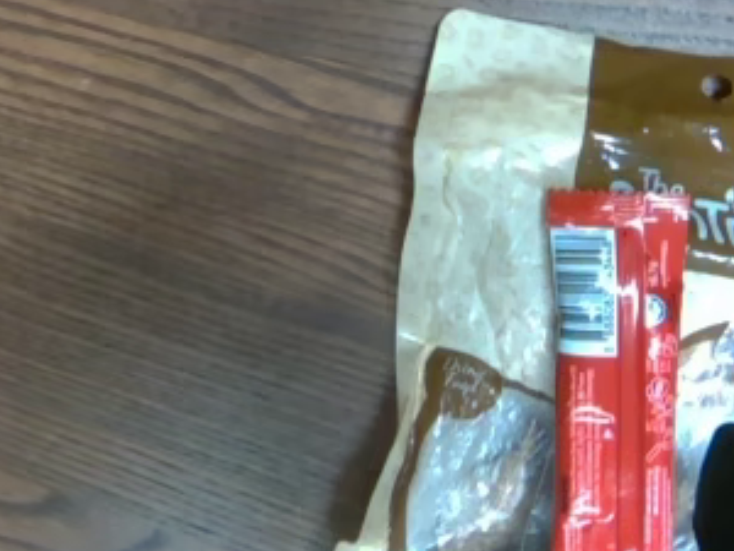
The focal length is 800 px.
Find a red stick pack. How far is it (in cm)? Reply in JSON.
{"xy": [617, 233], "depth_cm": 20.3}
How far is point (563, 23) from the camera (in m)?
0.233
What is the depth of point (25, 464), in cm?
27.5
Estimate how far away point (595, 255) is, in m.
0.203
